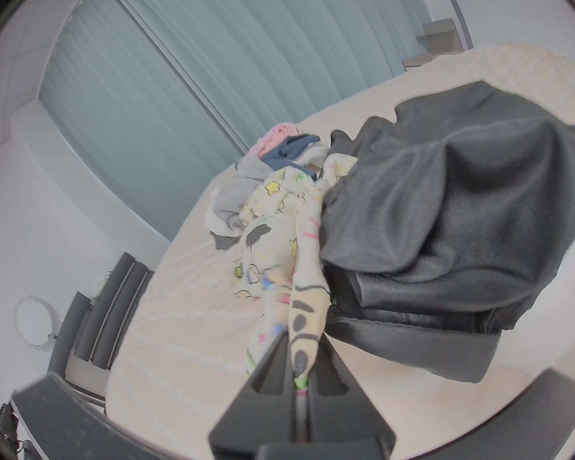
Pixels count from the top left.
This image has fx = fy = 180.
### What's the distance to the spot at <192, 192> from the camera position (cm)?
168.3

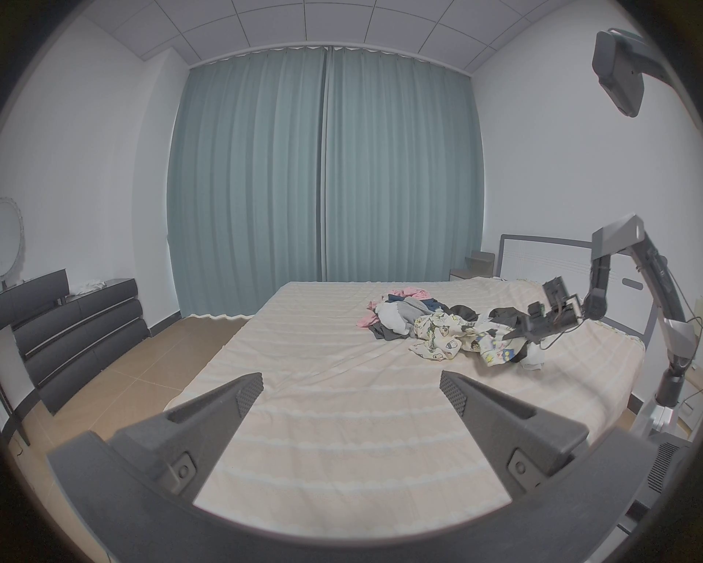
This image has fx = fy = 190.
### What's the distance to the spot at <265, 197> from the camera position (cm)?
152.1

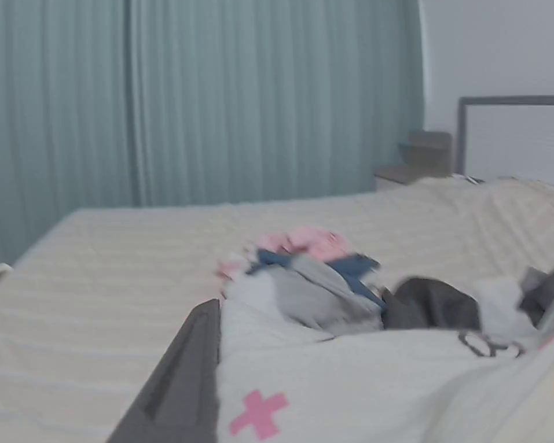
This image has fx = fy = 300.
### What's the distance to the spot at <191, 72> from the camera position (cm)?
125.6

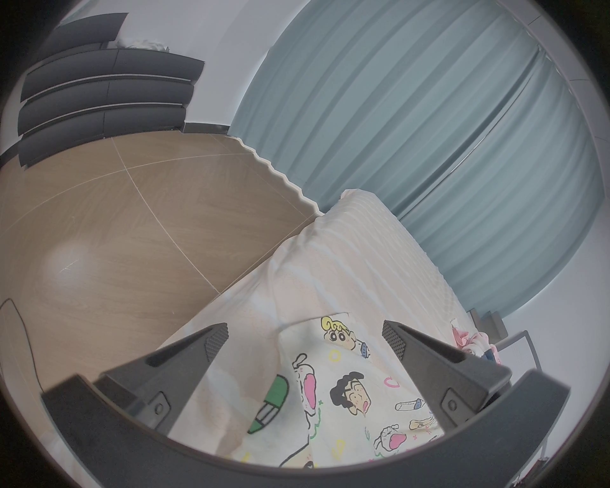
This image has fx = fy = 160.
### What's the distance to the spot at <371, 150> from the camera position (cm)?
99.5

